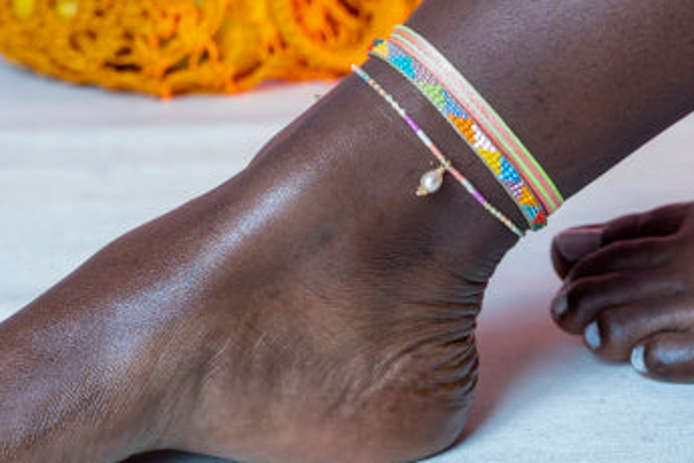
farther from lens, the surface at (511, 194) or the surface at (57, 242) ... the surface at (57, 242)
the anklet at (473, 121) depth (from camera) ... 74.8 centimeters
distance from camera to the surface at (626, 359) ... 82.6 centimeters
the surface at (228, 325) camera depth ... 75.5 centimeters
the anklet at (473, 121) / the surface at (57, 242) distance ... 26.0 centimeters
